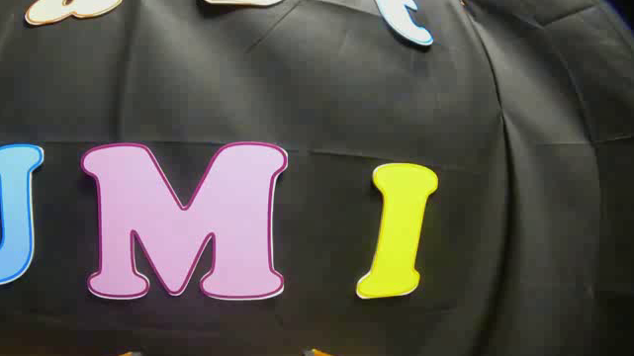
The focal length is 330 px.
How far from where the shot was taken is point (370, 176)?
0.670m

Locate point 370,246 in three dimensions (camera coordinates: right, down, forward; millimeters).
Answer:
(118, 159, 657)

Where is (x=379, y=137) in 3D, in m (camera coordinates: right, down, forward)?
(0.141, -0.101, 0.692)

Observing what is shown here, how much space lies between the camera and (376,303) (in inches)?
25.83

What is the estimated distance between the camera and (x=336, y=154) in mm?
645

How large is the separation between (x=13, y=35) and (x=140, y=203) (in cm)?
53.2

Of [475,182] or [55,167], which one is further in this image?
[475,182]

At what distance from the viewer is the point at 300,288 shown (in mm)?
590

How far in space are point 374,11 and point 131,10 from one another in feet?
2.006

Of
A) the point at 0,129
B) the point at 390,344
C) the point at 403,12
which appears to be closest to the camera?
the point at 0,129

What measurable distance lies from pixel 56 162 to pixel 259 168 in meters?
0.382

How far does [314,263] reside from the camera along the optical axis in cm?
60.4

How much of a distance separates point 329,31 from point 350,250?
56.4 cm

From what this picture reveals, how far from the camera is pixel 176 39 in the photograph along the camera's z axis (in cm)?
54.7

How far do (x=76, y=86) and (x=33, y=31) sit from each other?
0.704ft

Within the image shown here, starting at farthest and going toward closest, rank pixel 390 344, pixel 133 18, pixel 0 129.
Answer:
pixel 390 344 > pixel 133 18 > pixel 0 129

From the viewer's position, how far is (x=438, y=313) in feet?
2.392

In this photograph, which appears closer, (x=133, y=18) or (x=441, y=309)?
(x=133, y=18)

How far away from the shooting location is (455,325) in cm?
74.9

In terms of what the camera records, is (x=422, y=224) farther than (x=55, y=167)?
Yes

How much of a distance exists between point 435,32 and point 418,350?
1017mm

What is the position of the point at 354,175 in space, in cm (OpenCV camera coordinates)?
(7.9, -0.7, 65.6)

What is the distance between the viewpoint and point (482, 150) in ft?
2.728
